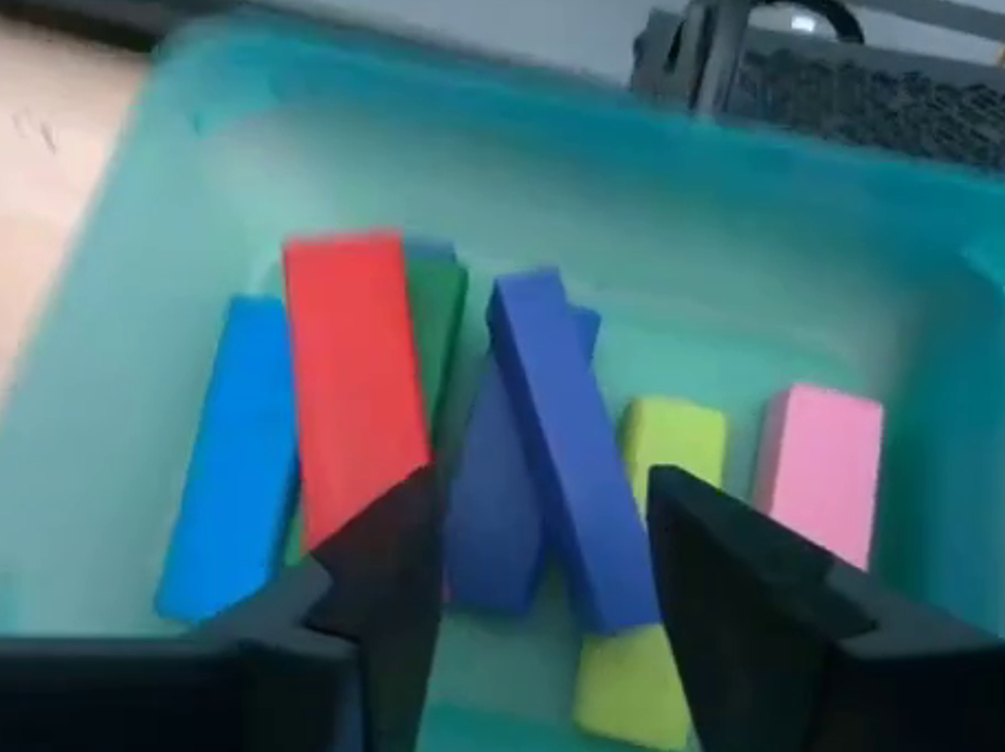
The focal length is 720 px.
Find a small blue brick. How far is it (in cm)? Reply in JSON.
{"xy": [491, 509], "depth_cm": 15.4}
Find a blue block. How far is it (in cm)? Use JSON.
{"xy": [594, 526], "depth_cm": 14.2}
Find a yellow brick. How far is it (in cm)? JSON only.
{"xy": [630, 698], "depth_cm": 14.7}
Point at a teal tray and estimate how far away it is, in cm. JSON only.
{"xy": [779, 258], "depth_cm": 18.0}
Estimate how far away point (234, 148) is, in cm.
16.2
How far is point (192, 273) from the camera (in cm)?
16.3
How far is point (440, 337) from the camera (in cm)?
15.7
